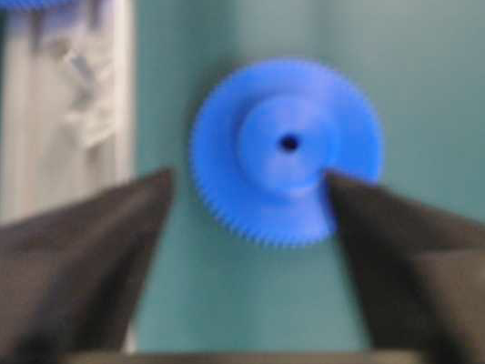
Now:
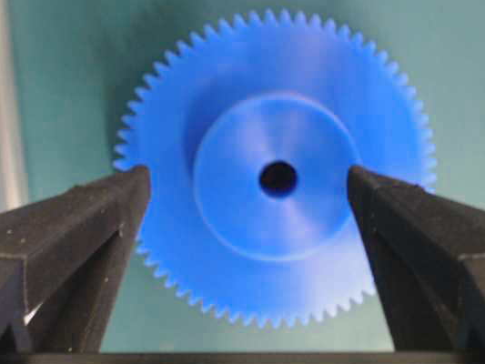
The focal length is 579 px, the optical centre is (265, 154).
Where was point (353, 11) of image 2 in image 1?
[338, 72]
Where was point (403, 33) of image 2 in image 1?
[367, 83]
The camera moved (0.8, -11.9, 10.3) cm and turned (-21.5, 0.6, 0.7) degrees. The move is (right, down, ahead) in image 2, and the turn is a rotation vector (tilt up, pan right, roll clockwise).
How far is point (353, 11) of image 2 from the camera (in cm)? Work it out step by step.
Same point in image 1: (338, 72)
Lens distortion: small
Without the rotation = (338, 72) rotated by (21.5, -0.6, -0.7) degrees = (339, -175)
Disparity in y = -175 - 11 = -186 px
Pixels from centre = -175 - 154 = -329 px
Depth = (focal length * move down - pixels from centre * move ahead) / disparity = (579 * (-11.9) - (-329) * 10.3) / (-186) = (-6890.1 - (-3388.7)) / (-186) = -3501.4 / (-186) = 18.8 cm
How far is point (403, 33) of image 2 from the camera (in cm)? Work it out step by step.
Same point in image 1: (367, 83)
Lens distortion: small
Without the rotation = (367, 83) rotated by (21.5, -0.6, -0.7) degrees = (371, -161)
Disparity in y = -161 - 33 = -194 px
Pixels from centre = -161 - 154 = -315 px
Depth = (focal length * move down - pixels from centre * move ahead) / disparity = (579 * (-11.9) - (-315) * 10.3) / (-194) = (-6890.1 - (-3244.5)) / (-194) = -3645.6 / (-194) = 18.8 cm
